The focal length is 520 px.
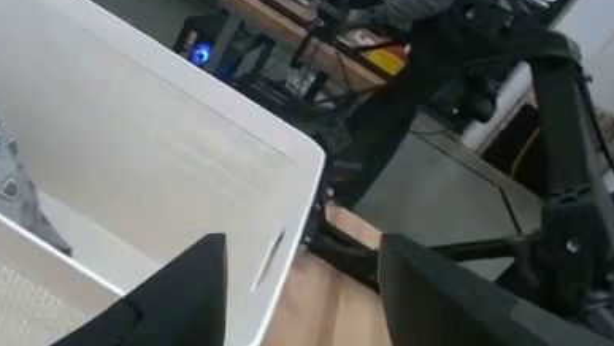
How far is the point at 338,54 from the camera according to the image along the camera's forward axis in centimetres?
185.9

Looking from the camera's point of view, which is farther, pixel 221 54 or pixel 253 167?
pixel 221 54

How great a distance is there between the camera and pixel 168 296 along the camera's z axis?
7.3 centimetres

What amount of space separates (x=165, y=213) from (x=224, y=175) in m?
0.083

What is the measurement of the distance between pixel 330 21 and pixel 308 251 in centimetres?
135.5

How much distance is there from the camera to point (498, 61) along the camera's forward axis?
560mm

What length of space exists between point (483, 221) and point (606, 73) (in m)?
1.546

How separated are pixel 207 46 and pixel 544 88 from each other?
212.1 centimetres

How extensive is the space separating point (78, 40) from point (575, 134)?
1.594 ft

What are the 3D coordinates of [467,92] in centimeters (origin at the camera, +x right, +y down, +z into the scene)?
(60.2, -30.4, 199.9)

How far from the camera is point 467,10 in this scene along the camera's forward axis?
56.4 centimetres

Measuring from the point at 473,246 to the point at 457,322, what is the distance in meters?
0.703

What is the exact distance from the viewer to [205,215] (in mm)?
534

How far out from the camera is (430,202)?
3751 millimetres

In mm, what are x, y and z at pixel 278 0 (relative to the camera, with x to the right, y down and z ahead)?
(-120, -703, 2087)

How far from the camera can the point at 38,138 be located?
1.740 feet

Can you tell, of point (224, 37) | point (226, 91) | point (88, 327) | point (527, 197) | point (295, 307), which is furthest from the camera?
point (527, 197)

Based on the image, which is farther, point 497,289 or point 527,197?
point 527,197

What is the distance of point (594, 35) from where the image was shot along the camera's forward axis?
414.5 cm

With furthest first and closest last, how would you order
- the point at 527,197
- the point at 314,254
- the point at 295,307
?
the point at 527,197, the point at 314,254, the point at 295,307

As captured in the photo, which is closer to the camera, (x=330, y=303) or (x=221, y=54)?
(x=330, y=303)

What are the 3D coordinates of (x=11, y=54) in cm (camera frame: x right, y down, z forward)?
(-30.3, -12.2, 50.0)

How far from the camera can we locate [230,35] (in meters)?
1.955
